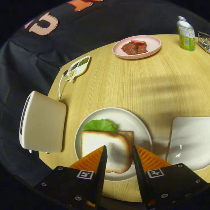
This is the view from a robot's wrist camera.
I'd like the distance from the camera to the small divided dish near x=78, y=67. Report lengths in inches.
Somewhere near 18.1 inches.
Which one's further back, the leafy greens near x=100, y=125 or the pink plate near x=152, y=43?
The farther one is the pink plate.
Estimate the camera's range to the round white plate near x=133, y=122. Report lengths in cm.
Maybe 20.3 centimetres.
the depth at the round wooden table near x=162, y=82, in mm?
About 210 millimetres.
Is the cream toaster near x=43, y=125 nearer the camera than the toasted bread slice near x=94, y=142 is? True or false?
false
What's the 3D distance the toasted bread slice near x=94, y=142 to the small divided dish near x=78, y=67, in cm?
Best guess: 43.0 centimetres.
